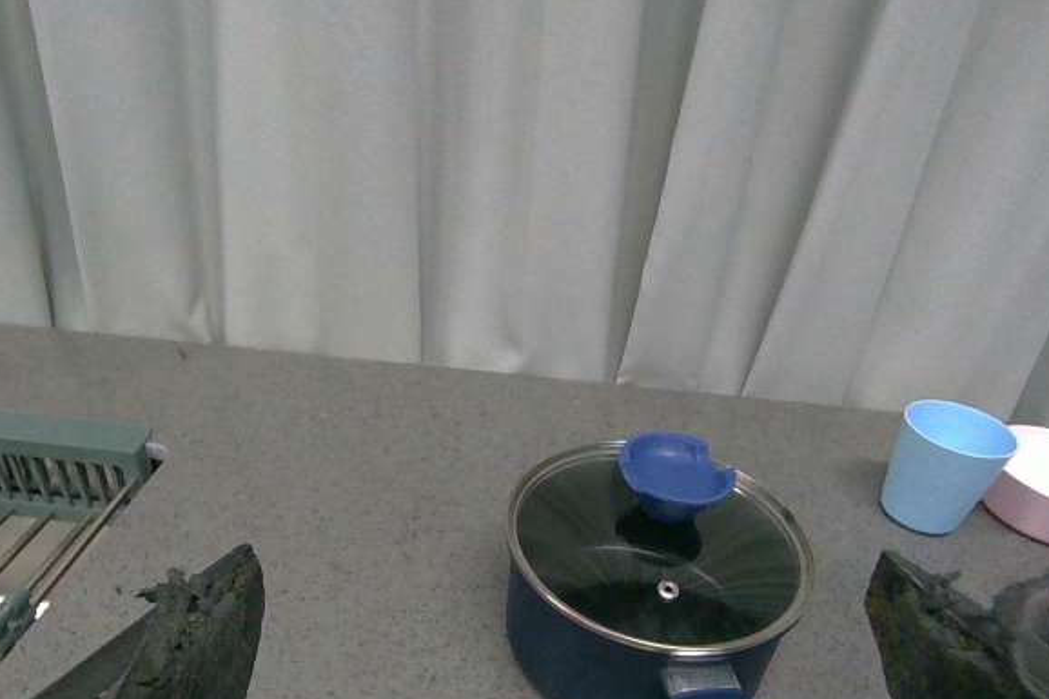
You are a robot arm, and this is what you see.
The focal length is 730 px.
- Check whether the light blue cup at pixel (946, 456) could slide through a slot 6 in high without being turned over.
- yes
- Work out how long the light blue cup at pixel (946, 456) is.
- 4.1 in
